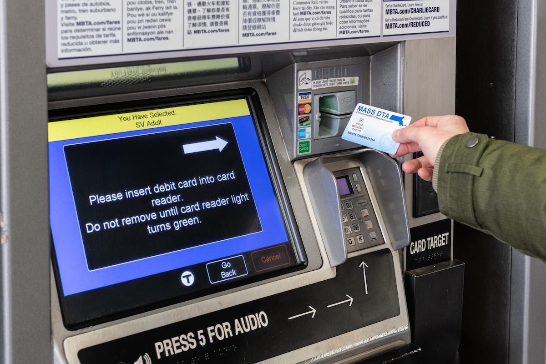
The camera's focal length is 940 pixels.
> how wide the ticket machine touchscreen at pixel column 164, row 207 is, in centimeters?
Best guess: 28.0 cm.
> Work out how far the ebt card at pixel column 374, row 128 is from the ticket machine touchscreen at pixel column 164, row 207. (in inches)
I get 11.2 in.
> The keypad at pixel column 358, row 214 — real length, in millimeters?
It's about 107 mm long.
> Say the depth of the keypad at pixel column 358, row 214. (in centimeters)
About 125.5 cm from the camera.
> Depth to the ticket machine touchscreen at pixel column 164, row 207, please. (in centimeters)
Estimated at 114.2 cm.
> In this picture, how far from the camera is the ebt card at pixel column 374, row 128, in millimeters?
That's 1199 mm.
